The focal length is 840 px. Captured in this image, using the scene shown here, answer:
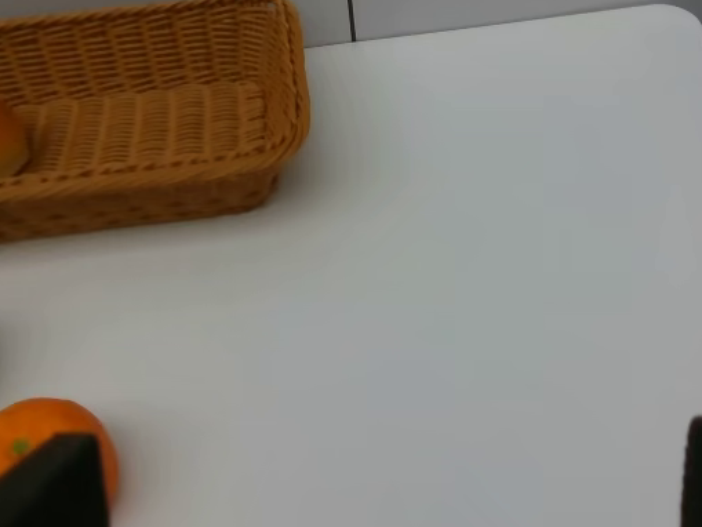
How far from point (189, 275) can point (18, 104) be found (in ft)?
0.77

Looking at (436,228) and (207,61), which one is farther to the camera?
(207,61)

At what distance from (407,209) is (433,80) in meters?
0.14

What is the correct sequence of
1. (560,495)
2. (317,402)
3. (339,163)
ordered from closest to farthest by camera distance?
(560,495), (317,402), (339,163)

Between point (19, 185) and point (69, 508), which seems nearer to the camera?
point (69, 508)

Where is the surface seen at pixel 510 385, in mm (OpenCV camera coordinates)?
(84, 64, 440)

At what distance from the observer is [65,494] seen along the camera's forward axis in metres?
0.11

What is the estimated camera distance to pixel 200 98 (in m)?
0.63

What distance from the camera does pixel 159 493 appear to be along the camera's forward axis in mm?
418

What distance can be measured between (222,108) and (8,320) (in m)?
0.22

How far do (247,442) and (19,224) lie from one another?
0.21 metres

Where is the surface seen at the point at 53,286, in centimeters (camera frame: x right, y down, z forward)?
(-18.1, 1.4, 51.9)

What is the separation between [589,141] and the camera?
22.44 inches

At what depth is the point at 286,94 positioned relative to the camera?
54.4 centimetres

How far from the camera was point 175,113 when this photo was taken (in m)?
0.62

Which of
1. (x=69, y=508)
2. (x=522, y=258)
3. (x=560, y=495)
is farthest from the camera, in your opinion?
(x=522, y=258)

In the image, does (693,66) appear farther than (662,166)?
Yes

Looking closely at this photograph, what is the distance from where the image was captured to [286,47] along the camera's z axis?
573 millimetres

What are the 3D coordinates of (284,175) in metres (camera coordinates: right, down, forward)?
(-0.045, -0.060, 0.571)

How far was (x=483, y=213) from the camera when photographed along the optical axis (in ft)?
1.74

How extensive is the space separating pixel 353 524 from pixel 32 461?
30.8 centimetres

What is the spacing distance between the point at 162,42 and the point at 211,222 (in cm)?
16.6

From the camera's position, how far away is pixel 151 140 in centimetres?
60.5
